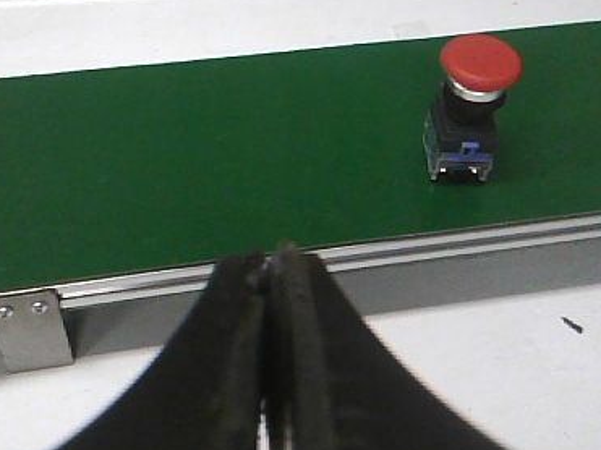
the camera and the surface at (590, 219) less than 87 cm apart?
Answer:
yes
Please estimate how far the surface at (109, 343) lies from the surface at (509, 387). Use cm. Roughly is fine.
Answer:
22 cm
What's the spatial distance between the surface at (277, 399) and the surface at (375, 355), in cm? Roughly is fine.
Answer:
2 cm
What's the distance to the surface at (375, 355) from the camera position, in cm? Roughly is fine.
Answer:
9 cm
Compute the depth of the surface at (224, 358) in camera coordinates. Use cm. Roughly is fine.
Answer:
8 cm
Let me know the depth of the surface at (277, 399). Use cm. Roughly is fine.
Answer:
10 cm
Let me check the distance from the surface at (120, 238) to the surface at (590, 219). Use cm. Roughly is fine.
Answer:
24 cm
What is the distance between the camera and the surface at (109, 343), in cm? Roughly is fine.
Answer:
44 cm
